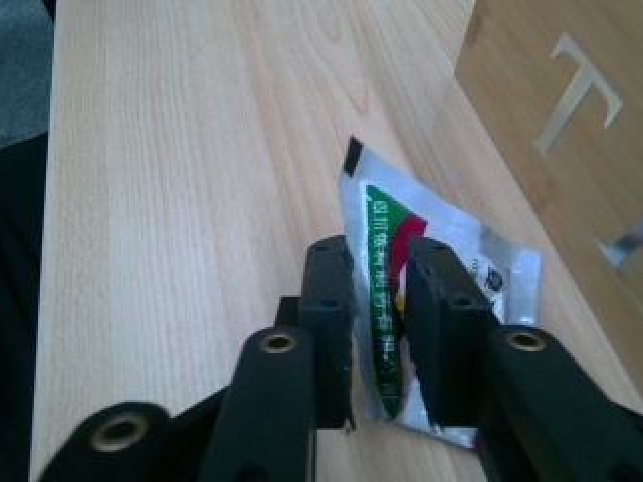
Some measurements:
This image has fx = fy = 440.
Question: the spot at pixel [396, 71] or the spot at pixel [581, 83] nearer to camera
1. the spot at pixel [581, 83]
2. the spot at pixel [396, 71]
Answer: 1

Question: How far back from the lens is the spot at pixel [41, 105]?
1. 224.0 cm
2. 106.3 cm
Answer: 2

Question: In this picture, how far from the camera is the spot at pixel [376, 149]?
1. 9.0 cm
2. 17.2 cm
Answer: 2

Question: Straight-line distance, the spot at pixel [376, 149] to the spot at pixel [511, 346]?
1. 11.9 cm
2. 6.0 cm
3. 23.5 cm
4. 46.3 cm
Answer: 1

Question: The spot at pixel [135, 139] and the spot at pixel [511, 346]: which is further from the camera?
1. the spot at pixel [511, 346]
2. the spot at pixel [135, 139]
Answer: 2

